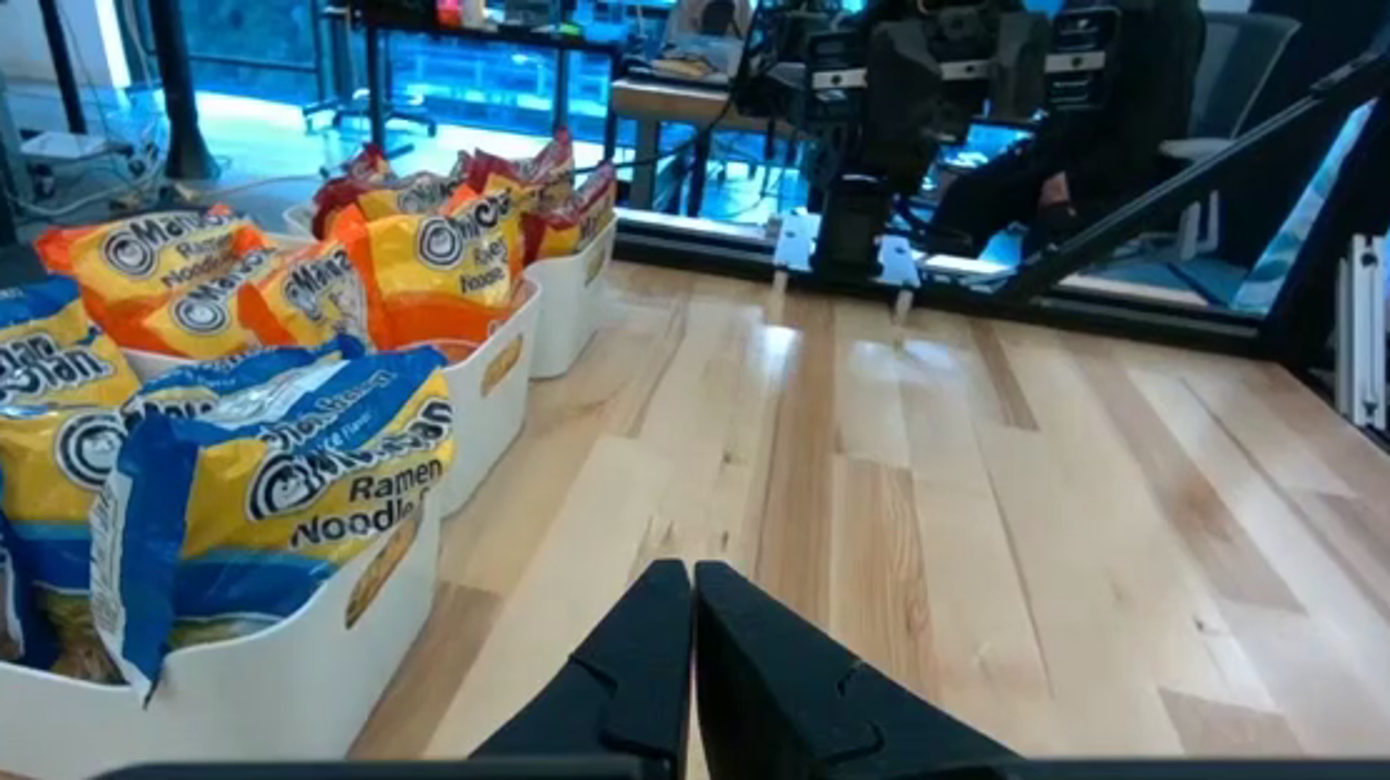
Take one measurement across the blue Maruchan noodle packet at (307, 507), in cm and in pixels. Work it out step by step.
Actual size ≈ 9.5 cm
Edges: (93, 571), (448, 465)
Size in the image = √((448 - 93)² + (571 - 465)²) = 370 px
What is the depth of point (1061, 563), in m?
0.395
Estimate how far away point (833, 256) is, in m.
0.711
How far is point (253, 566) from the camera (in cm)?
20.0
